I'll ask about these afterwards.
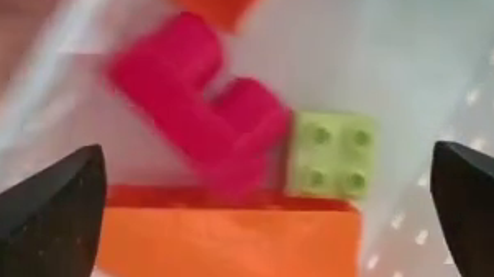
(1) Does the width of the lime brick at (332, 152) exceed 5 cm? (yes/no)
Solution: No.
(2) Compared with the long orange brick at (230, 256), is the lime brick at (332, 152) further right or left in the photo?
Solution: Right.
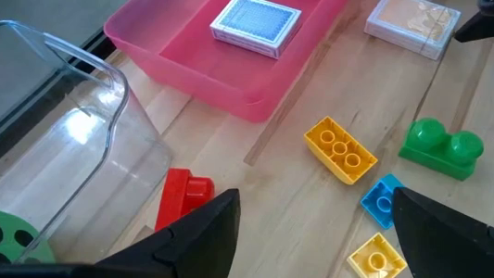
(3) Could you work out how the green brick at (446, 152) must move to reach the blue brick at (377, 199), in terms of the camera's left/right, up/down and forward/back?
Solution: Left: 6.3 cm, down: 4.0 cm, back: 0.8 cm.
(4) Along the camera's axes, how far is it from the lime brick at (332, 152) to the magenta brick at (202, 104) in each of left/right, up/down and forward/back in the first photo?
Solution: Left: 4.9 cm, up: 2.0 cm, back: 2.2 cm.
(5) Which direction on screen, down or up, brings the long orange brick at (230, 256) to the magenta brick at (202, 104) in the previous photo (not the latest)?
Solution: Up.
